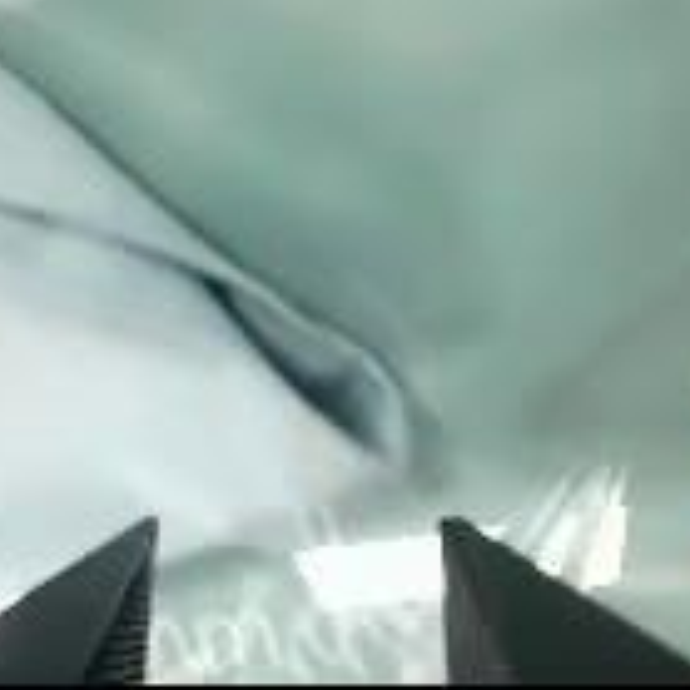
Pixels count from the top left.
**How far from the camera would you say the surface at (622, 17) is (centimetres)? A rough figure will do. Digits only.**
13

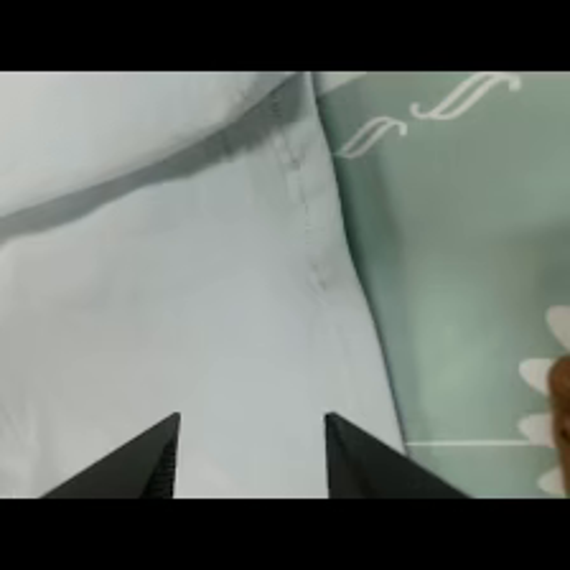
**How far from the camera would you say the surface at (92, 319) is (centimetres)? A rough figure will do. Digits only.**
34

